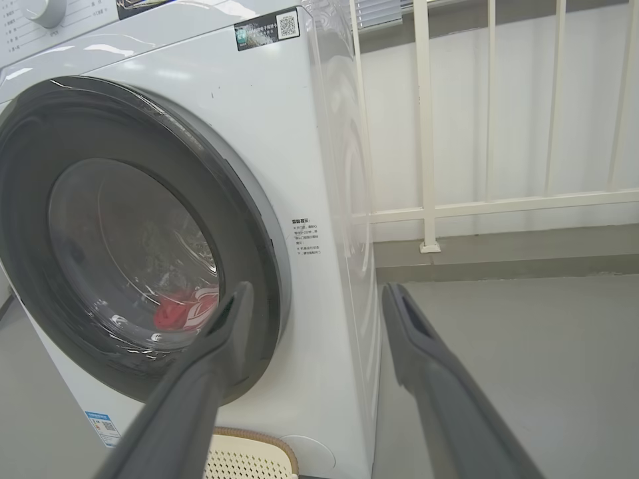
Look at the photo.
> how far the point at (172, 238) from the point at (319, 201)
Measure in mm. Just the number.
305
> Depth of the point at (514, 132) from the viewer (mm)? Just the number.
1211
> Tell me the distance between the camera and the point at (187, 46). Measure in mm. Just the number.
350
